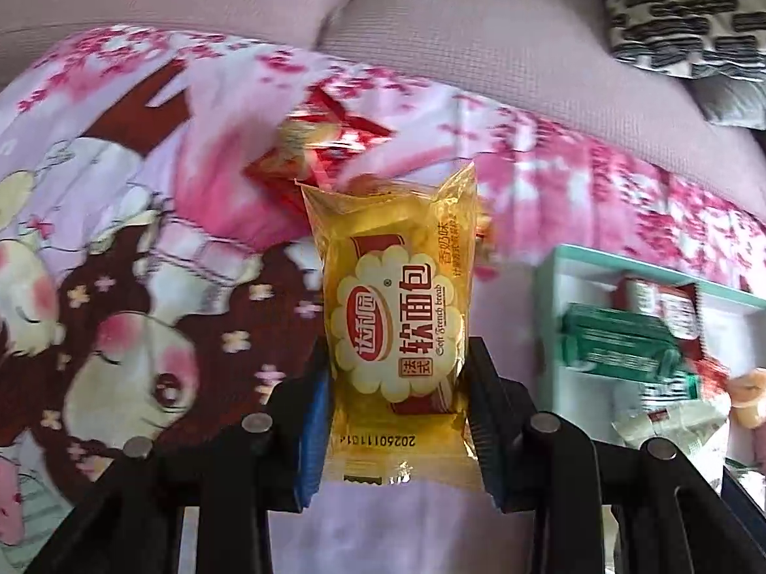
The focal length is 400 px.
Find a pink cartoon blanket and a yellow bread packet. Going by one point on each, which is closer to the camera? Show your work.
Pink cartoon blanket: pixel (94, 281), depth ≈ 19.2 cm
Yellow bread packet: pixel (395, 252), depth ≈ 11.0 cm
Comparison: 11.0 < 19.2
Closer: yellow bread packet
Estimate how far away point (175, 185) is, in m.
0.233
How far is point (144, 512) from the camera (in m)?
0.048
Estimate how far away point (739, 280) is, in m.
0.305
